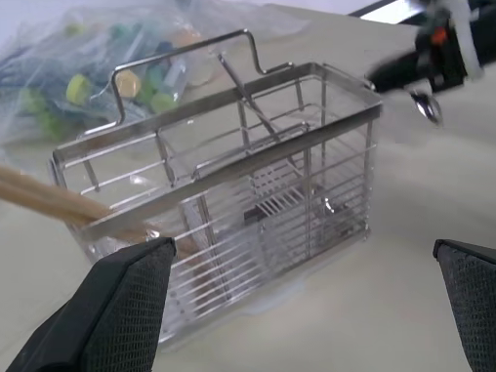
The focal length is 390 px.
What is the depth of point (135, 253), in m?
0.083
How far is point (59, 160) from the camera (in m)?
0.237
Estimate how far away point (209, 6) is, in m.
0.676
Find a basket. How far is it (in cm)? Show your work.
Location: (254, 170)
Opposite edges: (78, 241), (365, 84)
Size in pixels = √((365 - 78)² + (241 - 84)²) = 327 px
Actual size ≈ 19.5 cm
Depth = focal length · actual size / size in pixels = 390 · 19.5 / 327 = 23.3 cm
